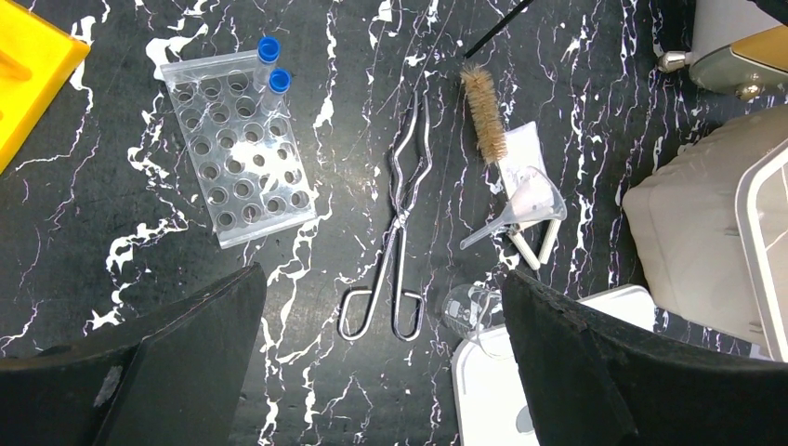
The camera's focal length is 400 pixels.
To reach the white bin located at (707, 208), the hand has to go right.
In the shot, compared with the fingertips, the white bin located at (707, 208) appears higher.
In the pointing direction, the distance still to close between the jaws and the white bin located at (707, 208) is 17.8 cm.
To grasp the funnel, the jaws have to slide right.
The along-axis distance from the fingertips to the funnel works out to 19.9 cm.
